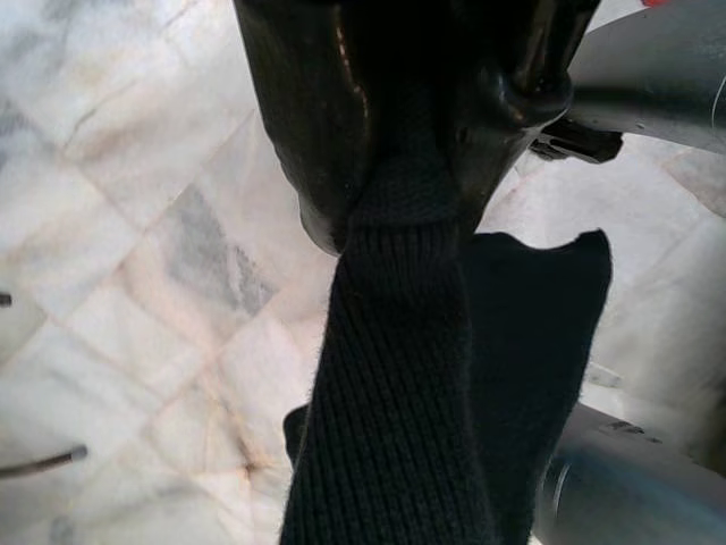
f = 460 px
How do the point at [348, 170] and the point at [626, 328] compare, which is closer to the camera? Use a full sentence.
In the depth comparison of the point at [348, 170] and the point at [626, 328], the closer one is the point at [348, 170].
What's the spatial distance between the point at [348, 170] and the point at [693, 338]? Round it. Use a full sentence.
Measured in 3D, the distance from the point at [348, 170] to the point at [693, 338] is 1.00 m.
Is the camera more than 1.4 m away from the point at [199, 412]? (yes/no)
no
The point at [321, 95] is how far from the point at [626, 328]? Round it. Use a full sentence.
A straight line from the point at [626, 328] to the point at [321, 95] would be 0.92 m long.
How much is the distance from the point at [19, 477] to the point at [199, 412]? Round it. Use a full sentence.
In the real scene, the point at [19, 477] and the point at [199, 412] are separated by 0.35 m, point to point.
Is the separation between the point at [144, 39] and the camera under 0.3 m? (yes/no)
no
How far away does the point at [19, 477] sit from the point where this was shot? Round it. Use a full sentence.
Along the camera's viewing axis, the point at [19, 477] is 0.83 m out.
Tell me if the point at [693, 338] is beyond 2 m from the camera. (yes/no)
no
